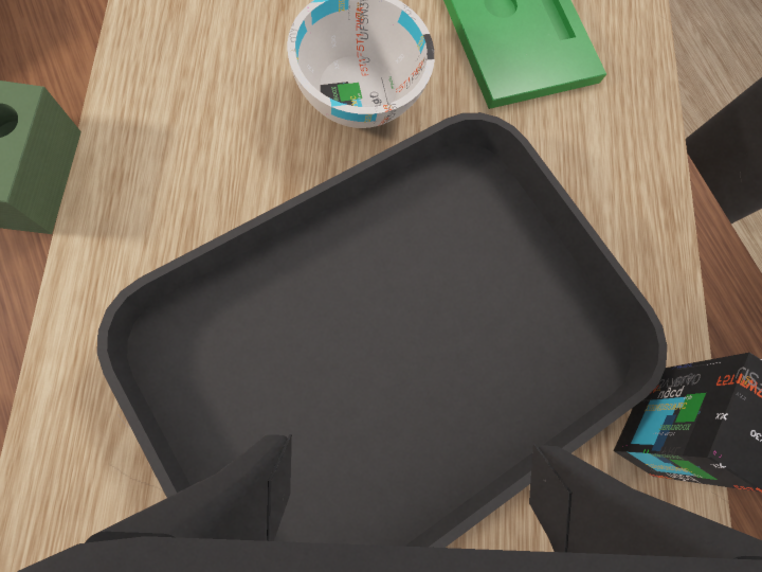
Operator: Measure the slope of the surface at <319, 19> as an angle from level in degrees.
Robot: 78 degrees
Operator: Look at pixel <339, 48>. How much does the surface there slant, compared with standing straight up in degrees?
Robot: 32 degrees
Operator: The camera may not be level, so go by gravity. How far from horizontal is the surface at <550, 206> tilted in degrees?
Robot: 90 degrees
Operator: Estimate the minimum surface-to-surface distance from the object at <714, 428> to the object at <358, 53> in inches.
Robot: 8.0 in
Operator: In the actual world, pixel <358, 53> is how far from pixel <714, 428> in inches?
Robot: 11.1 in
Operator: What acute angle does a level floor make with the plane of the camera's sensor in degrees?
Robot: 16 degrees
